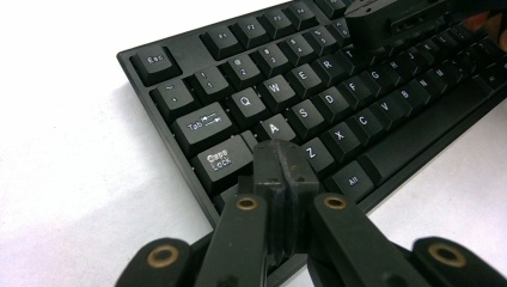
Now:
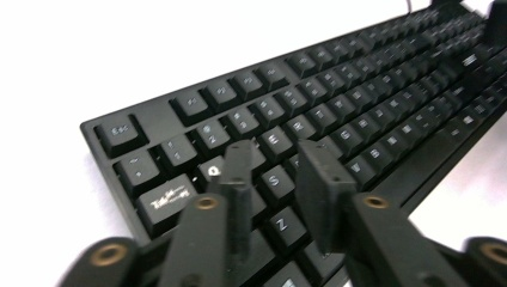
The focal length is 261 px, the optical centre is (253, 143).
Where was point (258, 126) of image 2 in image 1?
[287, 62]
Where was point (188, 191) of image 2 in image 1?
[222, 118]
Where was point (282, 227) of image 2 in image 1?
[311, 155]
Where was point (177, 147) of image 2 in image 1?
[209, 78]
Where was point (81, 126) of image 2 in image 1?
[118, 55]
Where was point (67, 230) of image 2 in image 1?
[110, 152]
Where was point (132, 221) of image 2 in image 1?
[170, 144]
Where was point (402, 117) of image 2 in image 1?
[434, 62]
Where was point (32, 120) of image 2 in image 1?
[71, 53]
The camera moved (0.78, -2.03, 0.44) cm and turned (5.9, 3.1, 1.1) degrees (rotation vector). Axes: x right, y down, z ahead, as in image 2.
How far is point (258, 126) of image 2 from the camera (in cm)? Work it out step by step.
Same point in image 1: (287, 62)
Lens distortion: small
Corrected for the turn = (287, 62) rotated by (-5.9, -3.1, -1.1) degrees = (271, 91)
Disparity in y = 91 - 126 = -35 px
Pixels from centre = 91 - 143 = -52 px
Depth = (focal length × move down - pixels from centre × move ahead) / disparity = (261 × (-2.03) - (-52) × 0.44) / (-35) = (-529.83 - (-22.88)) / (-35) = -506.95 / (-35) = 14.5 cm
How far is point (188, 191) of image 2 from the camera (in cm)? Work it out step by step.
Same point in image 1: (222, 118)
Lens distortion: small
Corrected for the turn = (222, 118) rotated by (-5.9, -3.1, -1.1) degrees = (208, 146)
Disparity in y = 146 - 191 = -45 px
Pixels from centre = 146 - 143 = 3 px
Depth = (focal length × move down - pixels from centre × move ahead) / disparity = (261 × (-2.03) - 3 × 0.44) / (-45) = (-529.83 - 1.32) / (-45) = -531.15 / (-45) = 11.8 cm
